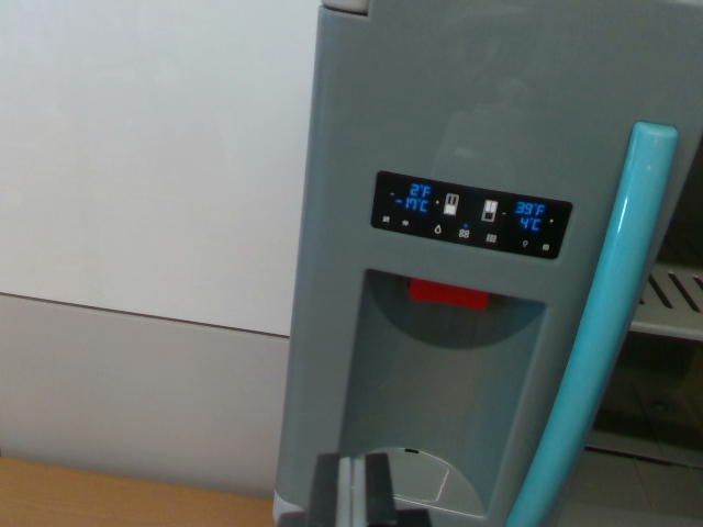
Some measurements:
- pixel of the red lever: 446,293
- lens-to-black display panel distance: 28.9 cm
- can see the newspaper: no
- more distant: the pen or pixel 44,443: no pen visible
